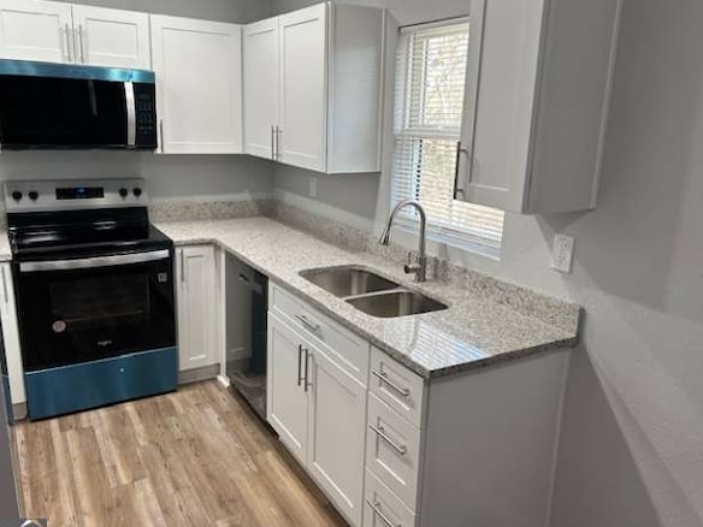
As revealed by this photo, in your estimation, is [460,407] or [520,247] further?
[520,247]

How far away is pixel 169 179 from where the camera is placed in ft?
12.1

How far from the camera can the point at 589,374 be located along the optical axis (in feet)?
6.42

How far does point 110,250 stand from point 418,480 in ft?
6.66

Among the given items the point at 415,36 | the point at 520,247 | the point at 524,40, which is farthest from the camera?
the point at 415,36

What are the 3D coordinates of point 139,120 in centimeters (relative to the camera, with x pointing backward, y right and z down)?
(-315, -118, -79)

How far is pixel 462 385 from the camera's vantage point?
1753 millimetres

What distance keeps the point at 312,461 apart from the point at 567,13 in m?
1.90

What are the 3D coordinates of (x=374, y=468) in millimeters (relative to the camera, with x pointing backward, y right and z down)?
(-1972, 81, 706)

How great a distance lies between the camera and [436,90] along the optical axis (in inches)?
99.6

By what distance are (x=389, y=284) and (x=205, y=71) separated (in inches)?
70.0

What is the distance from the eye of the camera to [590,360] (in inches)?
76.7

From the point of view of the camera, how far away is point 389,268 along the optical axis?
8.99ft

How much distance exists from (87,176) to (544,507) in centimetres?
300

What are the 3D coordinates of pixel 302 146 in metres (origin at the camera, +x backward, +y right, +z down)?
(-2.94, -0.25, -0.61)

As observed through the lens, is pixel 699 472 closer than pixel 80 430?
Yes

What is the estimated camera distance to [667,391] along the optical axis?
5.68ft

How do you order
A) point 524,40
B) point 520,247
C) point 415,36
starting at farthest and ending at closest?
1. point 415,36
2. point 520,247
3. point 524,40

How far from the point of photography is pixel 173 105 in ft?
10.9

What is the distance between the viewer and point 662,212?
170 cm

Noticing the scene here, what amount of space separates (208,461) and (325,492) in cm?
65

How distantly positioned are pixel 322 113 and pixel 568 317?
1.47m

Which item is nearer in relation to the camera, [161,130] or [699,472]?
[699,472]
